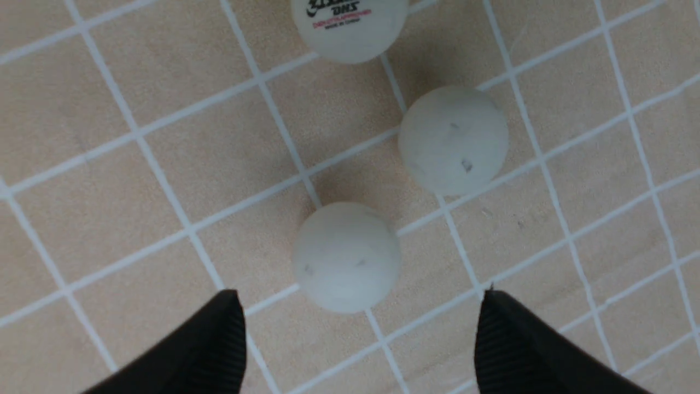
Question: Give your best guess for how wide the table tennis ball near (x=346, y=256) is. I need it in centimetres.
Answer: Something like 3.7 cm.

Question: How far is the table tennis ball near (x=346, y=256) from me, looking through this camera? I need it in centimetres.
Answer: 16.3 cm from the camera.

